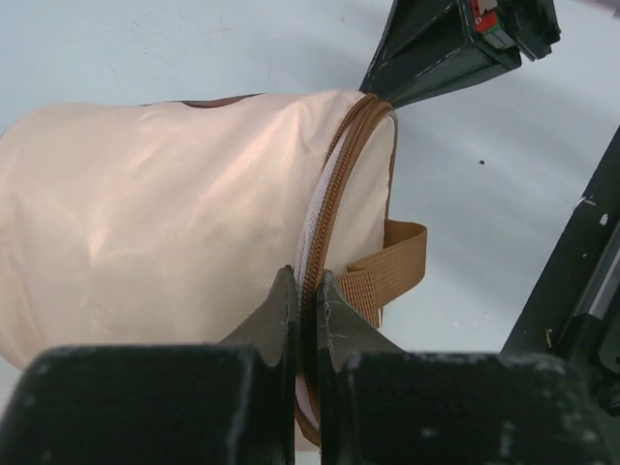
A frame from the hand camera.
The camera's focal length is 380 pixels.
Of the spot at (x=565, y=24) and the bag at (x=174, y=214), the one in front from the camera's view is the bag at (x=174, y=214).
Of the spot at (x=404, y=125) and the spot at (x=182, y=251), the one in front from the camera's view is the spot at (x=182, y=251).
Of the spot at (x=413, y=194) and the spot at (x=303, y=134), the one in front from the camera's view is the spot at (x=303, y=134).
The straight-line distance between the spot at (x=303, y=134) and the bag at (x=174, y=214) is 6.2 cm.
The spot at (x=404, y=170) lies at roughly 32.6 cm from the camera.
